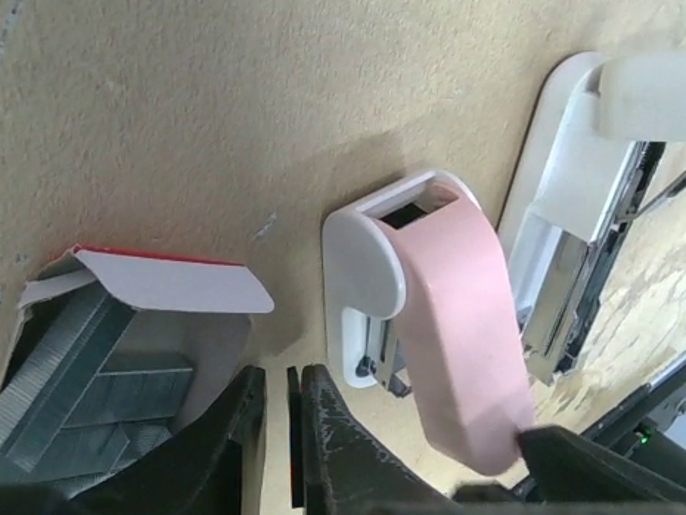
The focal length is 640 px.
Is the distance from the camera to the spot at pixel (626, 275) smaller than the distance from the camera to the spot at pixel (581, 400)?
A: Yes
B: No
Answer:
A
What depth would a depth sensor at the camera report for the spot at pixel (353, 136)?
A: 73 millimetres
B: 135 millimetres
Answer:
B
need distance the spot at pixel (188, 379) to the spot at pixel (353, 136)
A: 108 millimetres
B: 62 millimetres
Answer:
B
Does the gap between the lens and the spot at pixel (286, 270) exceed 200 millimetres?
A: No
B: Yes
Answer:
A
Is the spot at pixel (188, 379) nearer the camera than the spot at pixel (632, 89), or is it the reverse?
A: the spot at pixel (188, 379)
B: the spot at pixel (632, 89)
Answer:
A
